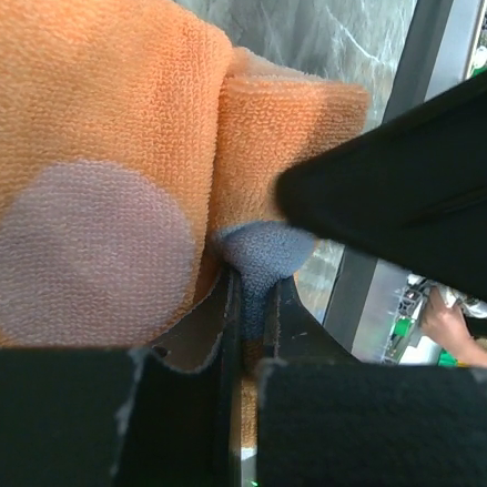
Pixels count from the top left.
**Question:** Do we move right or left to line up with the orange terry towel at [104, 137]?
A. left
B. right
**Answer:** A.

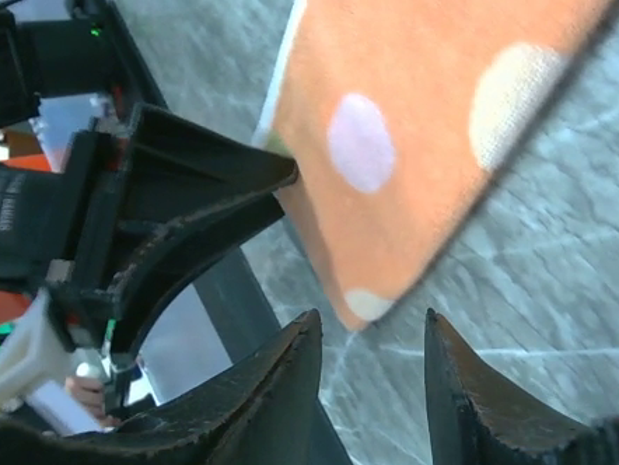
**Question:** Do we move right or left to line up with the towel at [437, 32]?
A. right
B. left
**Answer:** A.

